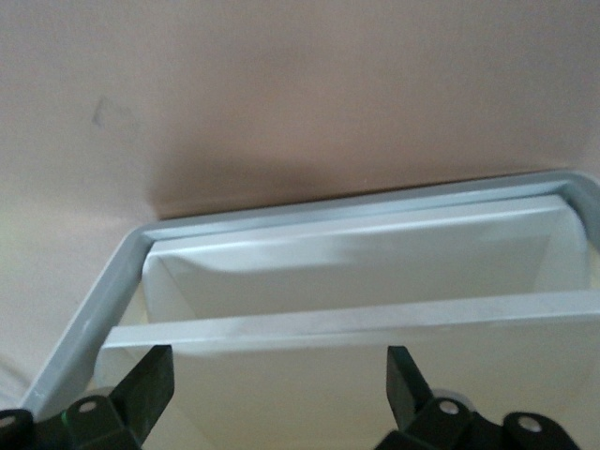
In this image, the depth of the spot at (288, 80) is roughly 18.4 cm.
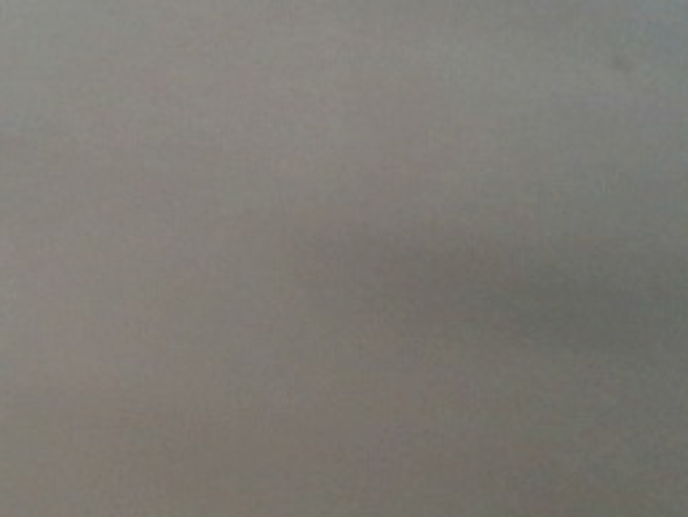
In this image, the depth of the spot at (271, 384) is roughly 38.6 cm.
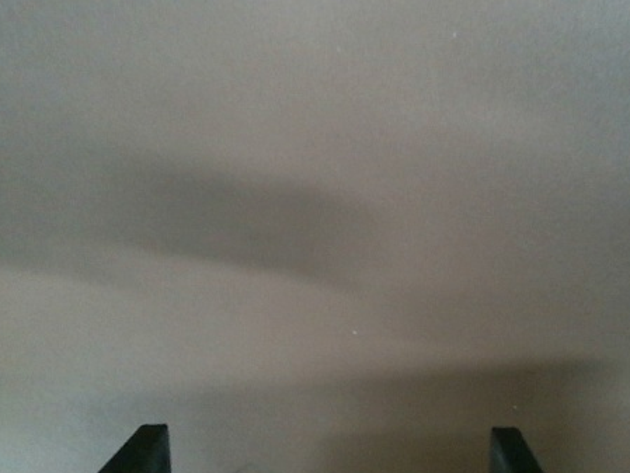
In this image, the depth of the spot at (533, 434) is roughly 28.3 cm.
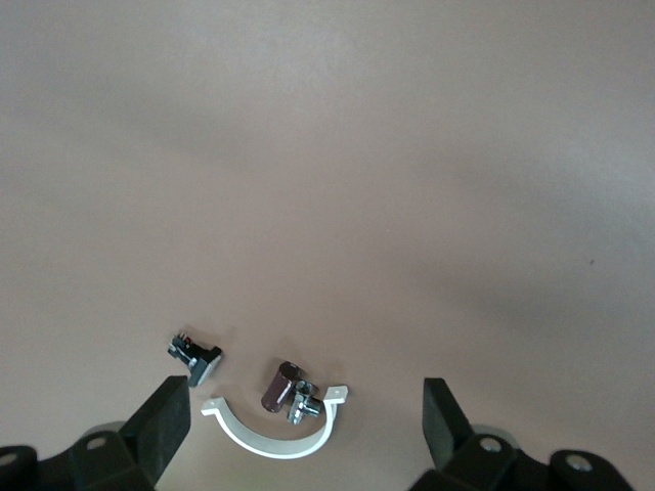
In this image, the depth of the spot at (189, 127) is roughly 42.0 cm.
